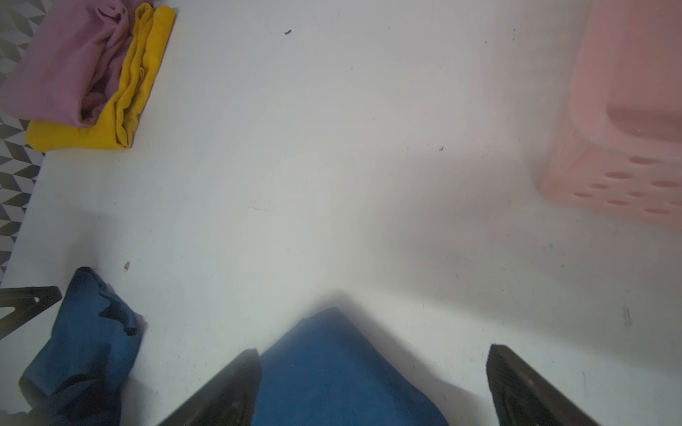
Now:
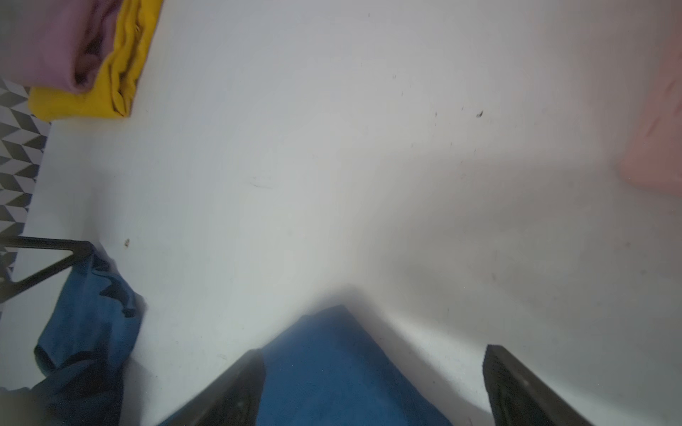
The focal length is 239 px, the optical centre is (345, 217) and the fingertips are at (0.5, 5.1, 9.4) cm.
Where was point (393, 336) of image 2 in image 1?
[379, 332]
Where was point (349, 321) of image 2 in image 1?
[342, 320]
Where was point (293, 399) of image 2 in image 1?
[292, 395]
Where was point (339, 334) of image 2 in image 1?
[333, 332]
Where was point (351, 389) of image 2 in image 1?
[345, 379]
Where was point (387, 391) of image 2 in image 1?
[375, 374]
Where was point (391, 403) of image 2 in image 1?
[379, 384]
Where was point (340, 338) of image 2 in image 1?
[334, 336]
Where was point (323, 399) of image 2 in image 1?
[320, 391]
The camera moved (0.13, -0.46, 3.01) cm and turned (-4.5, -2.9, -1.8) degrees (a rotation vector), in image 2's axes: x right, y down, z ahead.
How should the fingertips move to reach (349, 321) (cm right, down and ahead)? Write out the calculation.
Same point in image 1: (342, 320)
Lens distortion: small
Without the rotation = (342, 320) rotated by (4.5, 2.9, 1.8) degrees = (351, 299)
Parallax in y = 299 - 321 = -22 px
Pixels from centre = 299 - 217 = 82 px
Depth = (focal length × move down - pixels from centre × move ahead) / parallax = (239 × (-0.46) - 82 × 3.01) / (-22) = (-109.94 - 246.82) / (-22) = -356.76 / (-22) = 16.2 cm
Right of the camera ≈ 0.3 cm
Down from the camera ≈ 6.6 cm
Offset = (right, down, depth) - fingertips = (0.3, 6.6, 16.2) - (0.5, 5.1, 9.4) = (-0.2, 1.5, 6.8) cm
Between the fingers? no
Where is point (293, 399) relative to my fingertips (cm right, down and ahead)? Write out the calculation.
Same point in image 1: (292, 395)
Lens distortion: small
Without the rotation = (292, 395) rotated by (4.5, 2.9, 1.8) degrees = (302, 364)
Parallax in y = 364 - 399 = -35 px
Pixels from centre = 364 - 217 = 147 px
Depth = (focal length × move down - pixels from centre × move ahead) / parallax = (239 × (-0.46) - 147 × 3.01) / (-35) = (-109.94 - 442.47) / (-35) = -552.41 / (-35) = 15.8 cm
Right of the camera ≈ -3.5 cm
Down from the camera ≈ 11.3 cm
Offset = (right, down, depth) - fingertips = (-3.5, 11.3, 15.8) - (0.5, 5.1, 9.4) = (-4.0, 6.2, 6.4) cm
Between the fingers? no
